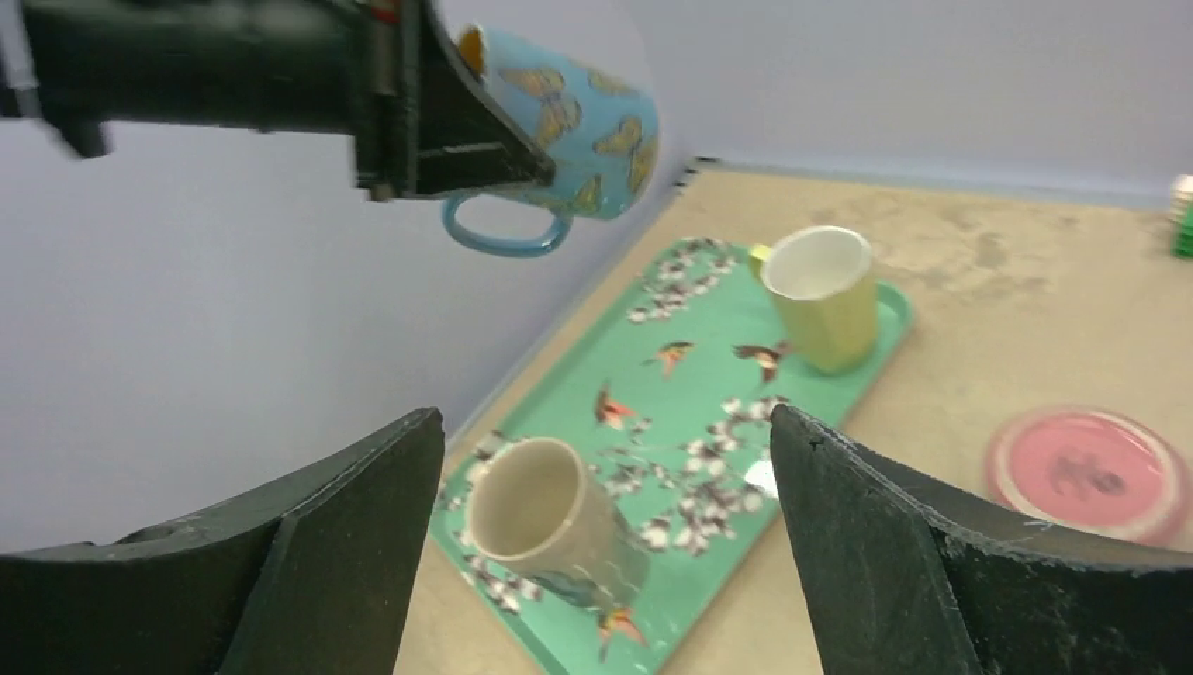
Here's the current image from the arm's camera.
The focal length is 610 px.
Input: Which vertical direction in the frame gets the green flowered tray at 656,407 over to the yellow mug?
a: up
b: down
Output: a: up
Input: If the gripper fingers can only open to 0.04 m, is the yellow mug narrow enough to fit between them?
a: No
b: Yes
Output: a: No
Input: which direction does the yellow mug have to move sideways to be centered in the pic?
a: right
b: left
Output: b: left
